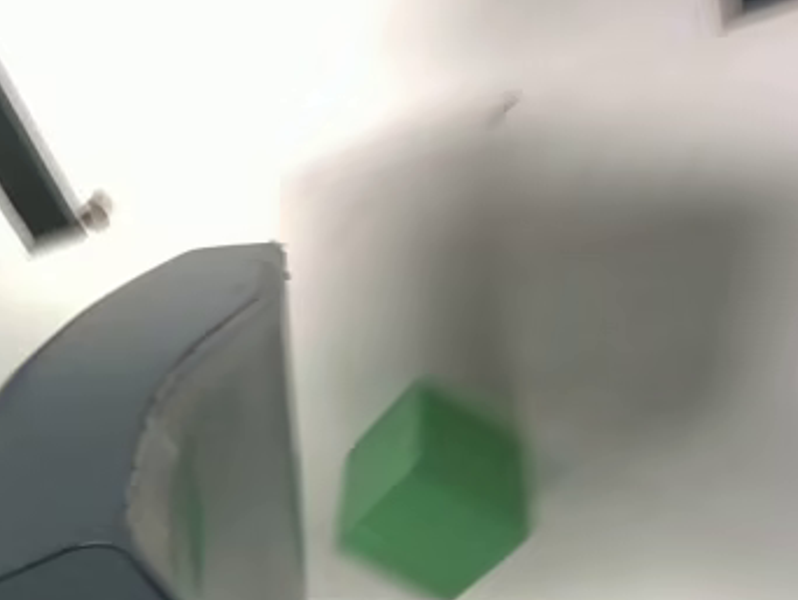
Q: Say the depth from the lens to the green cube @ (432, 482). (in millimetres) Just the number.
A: 240
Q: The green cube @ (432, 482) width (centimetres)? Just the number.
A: 5.6
